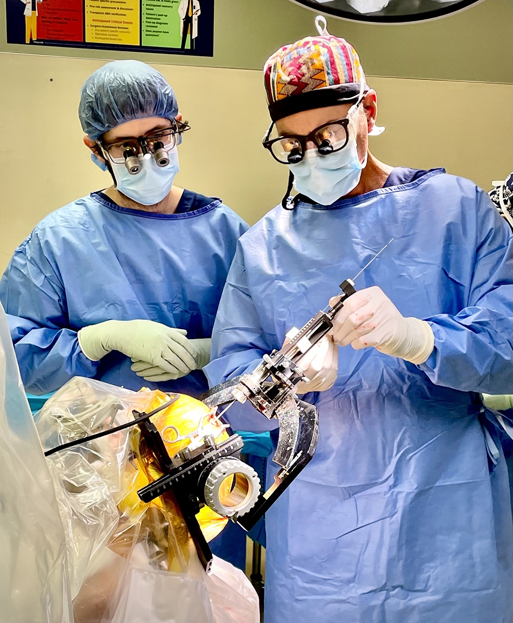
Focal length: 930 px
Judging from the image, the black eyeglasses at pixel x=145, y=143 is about 16 cm long.
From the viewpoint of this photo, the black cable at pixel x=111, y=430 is 123 cm away.
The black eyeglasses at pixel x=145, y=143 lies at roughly 171 cm from the camera.
